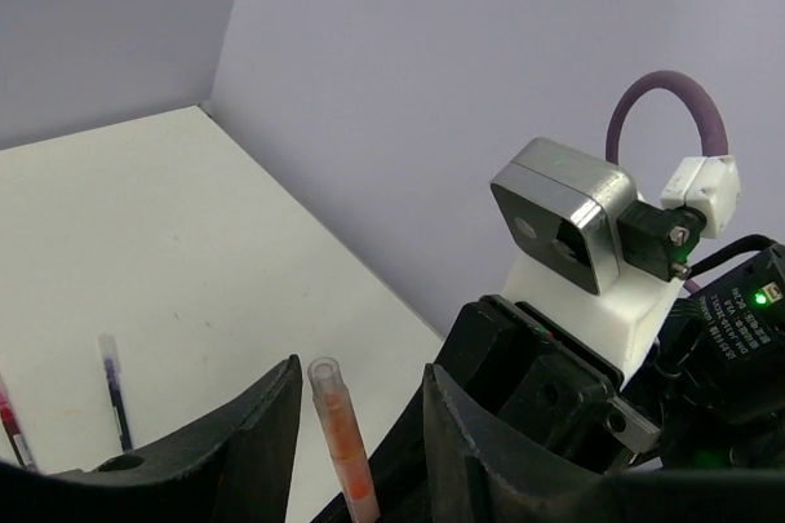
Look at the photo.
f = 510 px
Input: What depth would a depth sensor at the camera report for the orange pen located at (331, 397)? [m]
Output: roughly 0.132 m
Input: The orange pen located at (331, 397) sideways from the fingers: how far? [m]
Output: 0.007 m left
